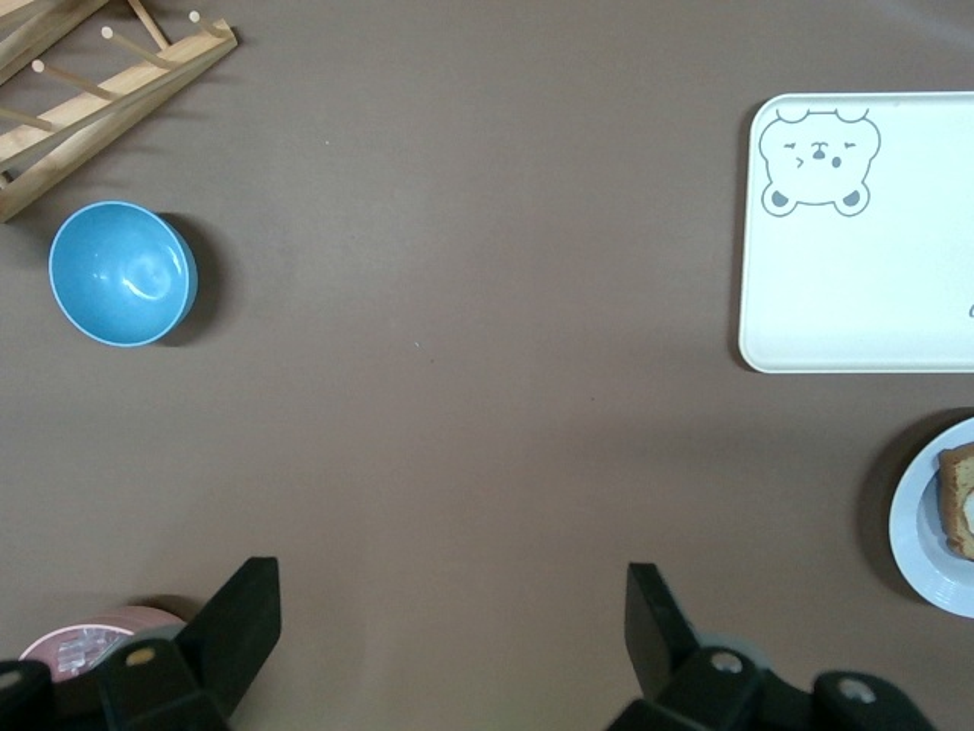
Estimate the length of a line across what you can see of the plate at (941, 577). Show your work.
True span ~ 17.1 cm
Opposite edges: (931, 440), (931, 603)
Apparent span = 603 - 440 = 163 px
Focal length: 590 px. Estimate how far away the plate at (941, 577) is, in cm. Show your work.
Depth = focal length * true span / apparent span = 590 * 17.1 / 163 = 61.9 cm
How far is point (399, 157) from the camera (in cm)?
57.8
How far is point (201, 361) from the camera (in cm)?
61.4
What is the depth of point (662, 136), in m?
0.568
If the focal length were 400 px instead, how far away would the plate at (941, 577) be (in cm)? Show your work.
Depth = focal length * true span / apparent span = 400 * 17.1 / 163 = 42.0 cm
